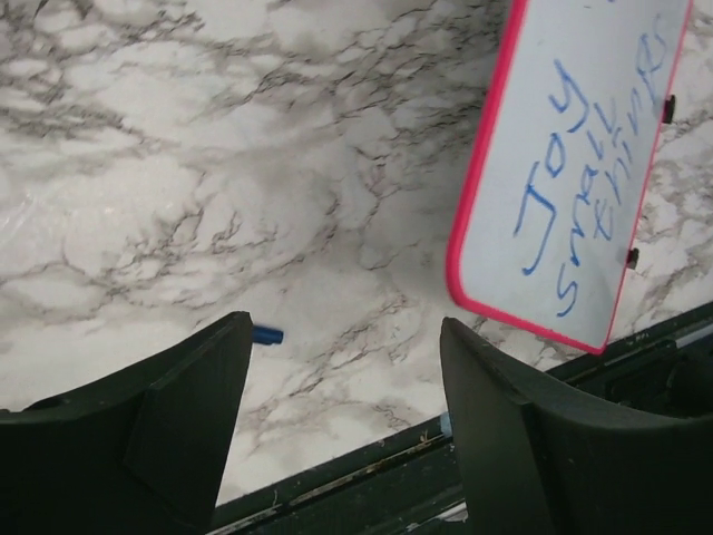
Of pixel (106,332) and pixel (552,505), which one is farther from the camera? Pixel (106,332)
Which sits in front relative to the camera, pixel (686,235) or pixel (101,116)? Pixel (101,116)
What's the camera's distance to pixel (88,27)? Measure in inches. 11.2 inches
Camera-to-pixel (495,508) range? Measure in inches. 3.7 inches
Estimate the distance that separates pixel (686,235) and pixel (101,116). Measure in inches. 22.5 inches
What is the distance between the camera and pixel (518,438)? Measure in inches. 3.1 inches
